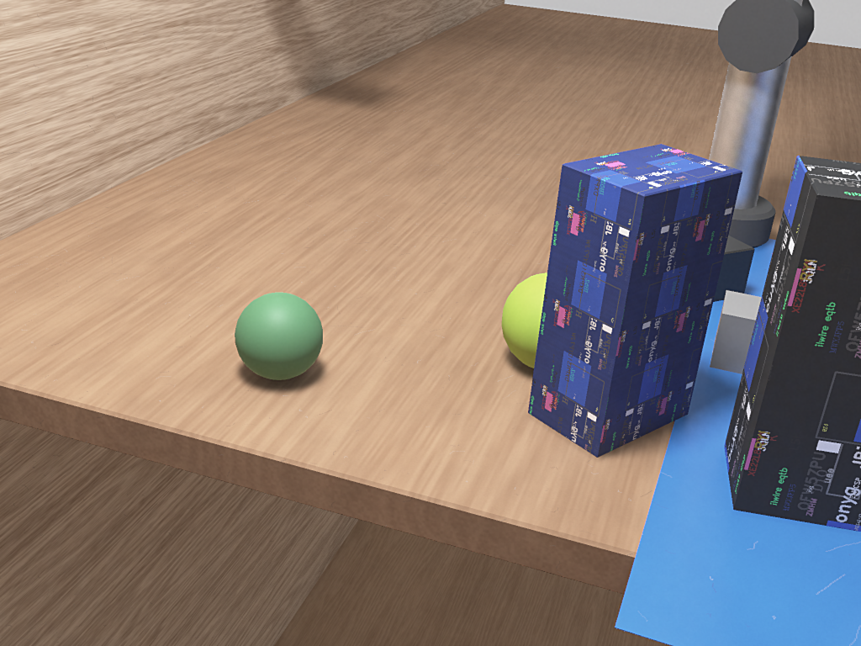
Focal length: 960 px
(1) Of the ball seen at 278,336 and pixel 760,161, which lies nearer to the camera?
Options: the ball seen at 278,336 | pixel 760,161
Solution: the ball seen at 278,336
(2) Of pixel 682,562 and pixel 152,441, which lies nearer to the camera?
Options: pixel 682,562 | pixel 152,441
Solution: pixel 682,562
(3) Of pixel 733,14 and the box seen at 629,292, which lies nearer to the camera?
Options: the box seen at 629,292 | pixel 733,14
Solution: the box seen at 629,292
(4) Of pixel 731,216 and pixel 308,559, which lies nearer to the camera?
Options: pixel 308,559 | pixel 731,216
Solution: pixel 731,216
(5) How far does the camera sit from pixel 663,367?
Options: 30.3 centimeters | 59.1 centimeters
Solution: 59.1 centimeters
(6) Between the ball seen at 278,336 and the box seen at 629,292, how far is it?
Options: 21.9 centimeters | 36.5 centimeters
Solution: 21.9 centimeters
(7) What's the length of the vector from pixel 682,562 to pixel 663,367?
Options: 13.2 centimeters | 7.7 centimeters
Solution: 13.2 centimeters
